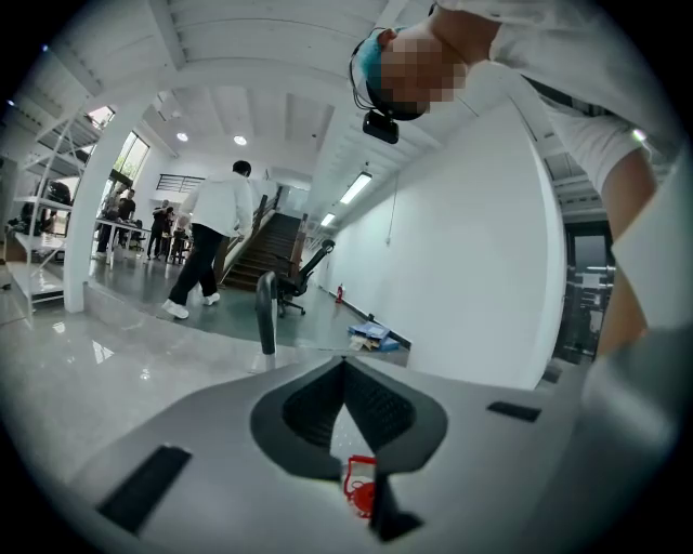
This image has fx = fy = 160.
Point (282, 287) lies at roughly 6.1 feet from the camera.
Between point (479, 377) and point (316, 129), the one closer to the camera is point (479, 377).
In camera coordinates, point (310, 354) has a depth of 4.0 feet.
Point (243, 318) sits 4.7 feet from the camera.
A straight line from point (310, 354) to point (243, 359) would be 1.7 feet long.
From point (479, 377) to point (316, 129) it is 22.7 feet.
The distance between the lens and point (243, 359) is 3.4 feet.
